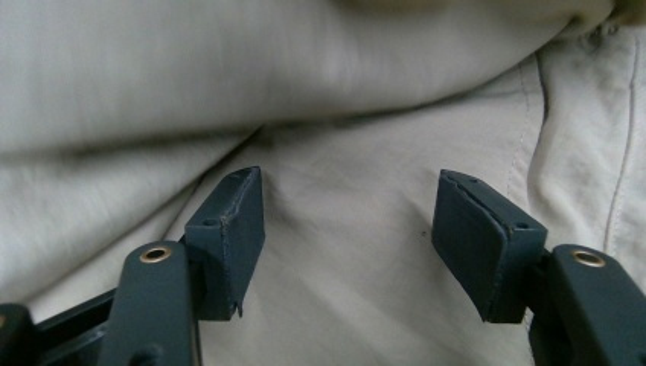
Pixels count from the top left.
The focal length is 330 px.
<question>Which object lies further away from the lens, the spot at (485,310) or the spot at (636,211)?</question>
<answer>The spot at (636,211) is deeper.</answer>
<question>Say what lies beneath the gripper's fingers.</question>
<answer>Pale, creased fabric.</answer>
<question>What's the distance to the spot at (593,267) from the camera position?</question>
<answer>0.058m or so.</answer>
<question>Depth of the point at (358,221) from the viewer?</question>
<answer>0.100m from the camera.</answer>
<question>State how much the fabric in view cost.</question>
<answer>I can't tell what the fabric cost from a photo.</answer>
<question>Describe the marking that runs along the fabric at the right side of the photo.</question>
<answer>A line of stitching runs along a seam there.</answer>
